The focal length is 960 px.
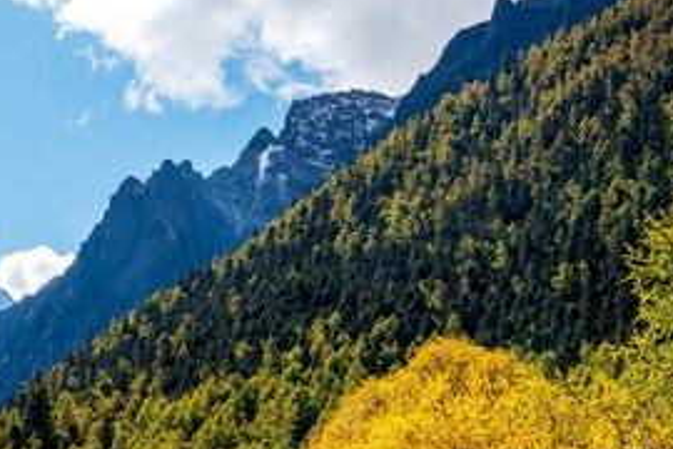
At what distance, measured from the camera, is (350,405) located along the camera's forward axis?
51.9m

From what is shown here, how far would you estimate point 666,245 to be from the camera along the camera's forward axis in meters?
24.6

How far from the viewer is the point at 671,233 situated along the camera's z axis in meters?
24.5

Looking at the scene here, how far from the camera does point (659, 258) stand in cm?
2441

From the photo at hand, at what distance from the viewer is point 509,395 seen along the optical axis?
1770 cm

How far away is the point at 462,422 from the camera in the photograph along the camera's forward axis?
15.1 m

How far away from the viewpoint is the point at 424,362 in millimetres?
53980

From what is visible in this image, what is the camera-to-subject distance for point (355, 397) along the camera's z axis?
176 ft

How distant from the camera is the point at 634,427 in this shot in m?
16.0
